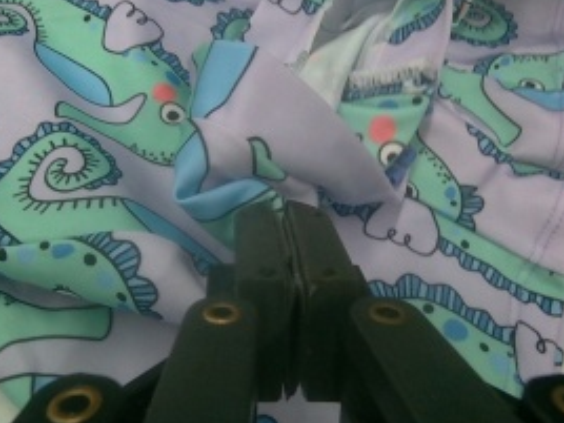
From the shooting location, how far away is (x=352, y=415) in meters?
0.074

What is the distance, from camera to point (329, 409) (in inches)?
4.44

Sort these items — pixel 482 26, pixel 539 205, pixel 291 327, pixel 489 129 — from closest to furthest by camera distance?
pixel 291 327, pixel 539 205, pixel 489 129, pixel 482 26

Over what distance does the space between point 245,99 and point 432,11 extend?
115 mm

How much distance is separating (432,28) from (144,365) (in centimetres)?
15.4

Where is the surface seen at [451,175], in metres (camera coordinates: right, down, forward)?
(0.057, -0.012, 0.163)

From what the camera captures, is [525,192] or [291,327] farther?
[525,192]

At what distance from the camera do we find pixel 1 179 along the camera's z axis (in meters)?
0.129

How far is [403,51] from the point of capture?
174mm

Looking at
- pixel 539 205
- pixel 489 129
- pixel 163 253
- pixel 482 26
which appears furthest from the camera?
pixel 482 26

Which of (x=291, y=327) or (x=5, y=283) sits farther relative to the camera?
(x=5, y=283)

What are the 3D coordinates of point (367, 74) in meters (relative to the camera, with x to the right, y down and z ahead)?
(0.030, -0.049, 0.168)

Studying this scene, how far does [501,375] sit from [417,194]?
0.196 feet

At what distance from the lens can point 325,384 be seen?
0.080 m

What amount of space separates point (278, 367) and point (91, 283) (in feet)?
0.189

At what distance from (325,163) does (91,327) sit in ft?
0.234

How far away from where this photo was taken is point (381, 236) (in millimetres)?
143

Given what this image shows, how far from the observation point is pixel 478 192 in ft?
0.516

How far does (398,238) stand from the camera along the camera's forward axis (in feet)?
0.480

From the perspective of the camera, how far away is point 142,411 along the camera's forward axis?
6.1 centimetres

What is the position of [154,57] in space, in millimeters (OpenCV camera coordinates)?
(-47, -57, 164)

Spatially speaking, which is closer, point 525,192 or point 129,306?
point 129,306
